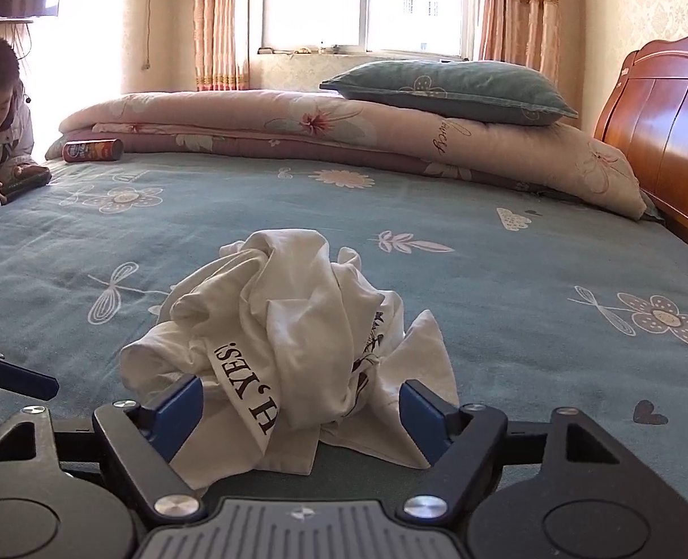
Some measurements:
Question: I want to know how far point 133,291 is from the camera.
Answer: Approximately 44.6cm

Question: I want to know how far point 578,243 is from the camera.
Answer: Approximately 70.8cm

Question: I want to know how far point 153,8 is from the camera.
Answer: Approximately 222.6cm

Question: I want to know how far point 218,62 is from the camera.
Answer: Approximately 250.2cm

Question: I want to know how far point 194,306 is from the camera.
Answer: Approximately 27.4cm

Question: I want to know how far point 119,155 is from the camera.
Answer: Approximately 112.7cm

